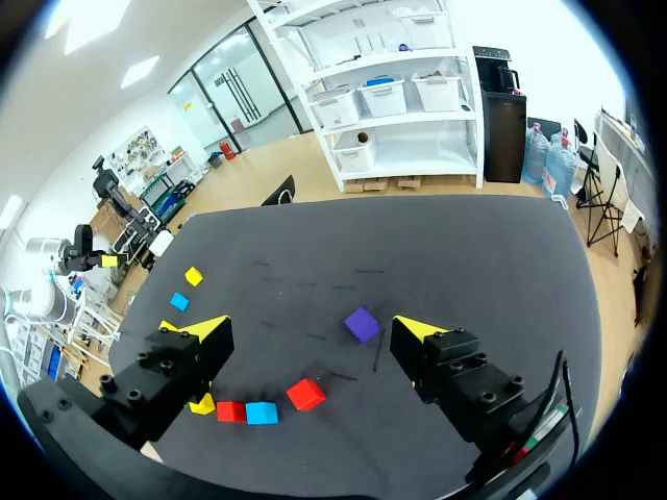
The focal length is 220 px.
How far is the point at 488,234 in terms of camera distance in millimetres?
280

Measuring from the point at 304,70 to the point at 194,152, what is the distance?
13.375 feet

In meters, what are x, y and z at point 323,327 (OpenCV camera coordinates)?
(0.006, 0.120, 0.295)

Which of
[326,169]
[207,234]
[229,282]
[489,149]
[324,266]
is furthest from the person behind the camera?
[326,169]

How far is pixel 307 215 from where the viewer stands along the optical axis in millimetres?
488

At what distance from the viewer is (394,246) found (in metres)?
0.34

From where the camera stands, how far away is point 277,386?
0.827ft

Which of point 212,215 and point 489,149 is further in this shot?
point 489,149

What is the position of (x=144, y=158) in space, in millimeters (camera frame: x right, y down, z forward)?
(-3670, -1758, 3287)

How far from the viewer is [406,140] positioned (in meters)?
1.69

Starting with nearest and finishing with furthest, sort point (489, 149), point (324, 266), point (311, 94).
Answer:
point (324, 266), point (489, 149), point (311, 94)

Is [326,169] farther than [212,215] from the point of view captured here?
Yes

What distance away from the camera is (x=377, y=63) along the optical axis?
964 millimetres

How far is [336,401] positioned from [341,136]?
1760mm

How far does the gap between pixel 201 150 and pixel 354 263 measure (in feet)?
17.72

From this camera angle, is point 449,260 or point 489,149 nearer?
point 449,260

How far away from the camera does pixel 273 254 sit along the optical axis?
17.34 inches

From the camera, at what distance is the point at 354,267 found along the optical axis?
1.137 feet

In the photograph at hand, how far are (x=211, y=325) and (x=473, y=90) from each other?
1.48 m

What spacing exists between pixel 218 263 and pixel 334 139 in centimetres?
154.5

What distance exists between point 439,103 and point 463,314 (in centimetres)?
128.6

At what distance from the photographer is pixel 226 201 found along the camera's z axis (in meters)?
2.71

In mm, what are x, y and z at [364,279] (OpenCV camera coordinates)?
(68, 56, 325)
